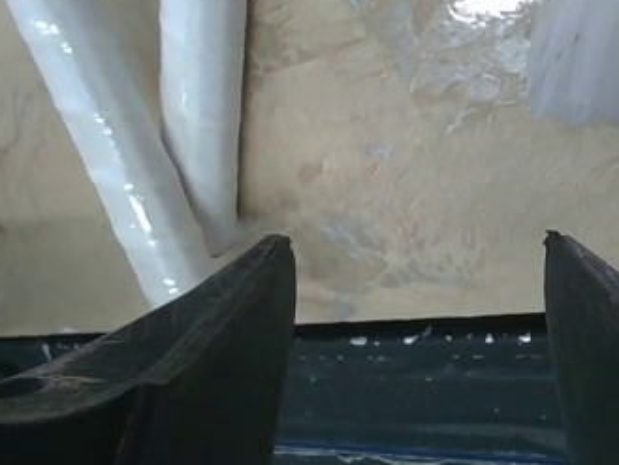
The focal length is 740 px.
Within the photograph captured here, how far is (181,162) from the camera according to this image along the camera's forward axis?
0.254 m

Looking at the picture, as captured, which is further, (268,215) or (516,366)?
(268,215)

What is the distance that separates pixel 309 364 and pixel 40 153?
0.149 m

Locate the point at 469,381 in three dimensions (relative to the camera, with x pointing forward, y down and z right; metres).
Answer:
(0.282, 0.057, 0.061)

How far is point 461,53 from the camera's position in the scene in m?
0.208

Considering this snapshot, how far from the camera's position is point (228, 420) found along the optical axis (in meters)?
0.106

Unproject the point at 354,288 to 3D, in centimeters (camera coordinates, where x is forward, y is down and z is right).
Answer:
(29.0, 2.2, 1.8)

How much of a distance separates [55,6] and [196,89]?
4.6cm

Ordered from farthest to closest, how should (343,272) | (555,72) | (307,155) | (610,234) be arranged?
(343,272), (307,155), (610,234), (555,72)

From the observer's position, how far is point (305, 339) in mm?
321

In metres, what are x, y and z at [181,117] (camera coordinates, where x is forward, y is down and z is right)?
(0.245, -0.037, -0.041)

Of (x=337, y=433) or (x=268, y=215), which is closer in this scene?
(x=268, y=215)

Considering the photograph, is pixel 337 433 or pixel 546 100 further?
pixel 337 433

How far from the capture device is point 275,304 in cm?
13.5

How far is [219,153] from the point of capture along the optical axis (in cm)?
25.6

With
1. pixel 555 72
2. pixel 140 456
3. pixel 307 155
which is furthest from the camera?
pixel 307 155

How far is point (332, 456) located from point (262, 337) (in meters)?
0.241

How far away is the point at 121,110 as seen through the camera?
23.8 cm

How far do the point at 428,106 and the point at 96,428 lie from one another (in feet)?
0.579

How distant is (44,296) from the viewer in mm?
412

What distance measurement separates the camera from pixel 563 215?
0.732 ft

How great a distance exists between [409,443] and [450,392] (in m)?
0.041

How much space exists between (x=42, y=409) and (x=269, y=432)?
0.233ft
